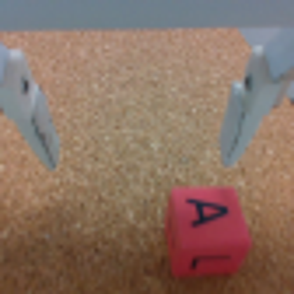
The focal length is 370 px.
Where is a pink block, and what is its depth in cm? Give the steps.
Location: (208, 232)
Endpoints: (208, 190), (208, 271)
Size in pixels = 271 - 190 = 81 px
True size ≈ 4.2 cm
Distance = focal length * true size / size in pixels = 370 * 4.2 / 81 = 19.2 cm
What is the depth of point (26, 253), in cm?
20.2
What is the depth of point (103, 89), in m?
0.305
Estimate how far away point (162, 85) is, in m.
0.317
